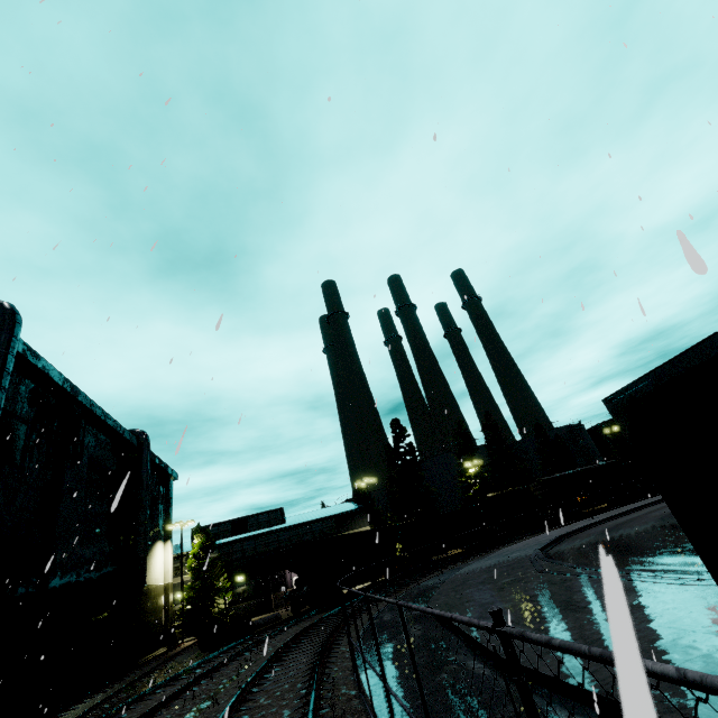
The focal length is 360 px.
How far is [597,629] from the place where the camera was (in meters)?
7.37

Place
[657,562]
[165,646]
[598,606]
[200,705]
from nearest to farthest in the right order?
1. [598,606]
2. [200,705]
3. [657,562]
4. [165,646]

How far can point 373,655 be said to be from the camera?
10836mm

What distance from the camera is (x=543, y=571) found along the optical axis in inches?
600

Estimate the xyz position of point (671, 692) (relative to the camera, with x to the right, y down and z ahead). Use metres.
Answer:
(4.03, 4.31, 4.63)

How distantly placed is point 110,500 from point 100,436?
481cm

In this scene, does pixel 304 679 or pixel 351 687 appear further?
pixel 304 679

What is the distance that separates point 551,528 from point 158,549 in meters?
39.4

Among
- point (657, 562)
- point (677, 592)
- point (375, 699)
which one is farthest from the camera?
point (657, 562)

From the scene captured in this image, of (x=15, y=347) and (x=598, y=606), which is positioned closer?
(x=598, y=606)

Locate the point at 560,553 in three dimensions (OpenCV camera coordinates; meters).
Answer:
(11.93, 11.53, 21.27)

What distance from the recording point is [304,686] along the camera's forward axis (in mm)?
9078

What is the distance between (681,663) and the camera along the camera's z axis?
5242 millimetres

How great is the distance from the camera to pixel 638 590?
912cm

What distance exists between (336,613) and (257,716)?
46.9ft

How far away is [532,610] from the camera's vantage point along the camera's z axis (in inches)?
396

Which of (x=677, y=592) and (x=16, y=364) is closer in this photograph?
(x=677, y=592)

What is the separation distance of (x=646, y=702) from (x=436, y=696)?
30.0ft

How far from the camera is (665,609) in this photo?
7.39m

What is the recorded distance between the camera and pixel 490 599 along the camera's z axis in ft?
42.5

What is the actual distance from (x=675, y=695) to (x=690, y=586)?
540 centimetres

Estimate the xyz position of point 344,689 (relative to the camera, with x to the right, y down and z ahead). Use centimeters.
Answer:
(-32, 765, 831)

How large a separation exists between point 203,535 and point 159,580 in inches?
197
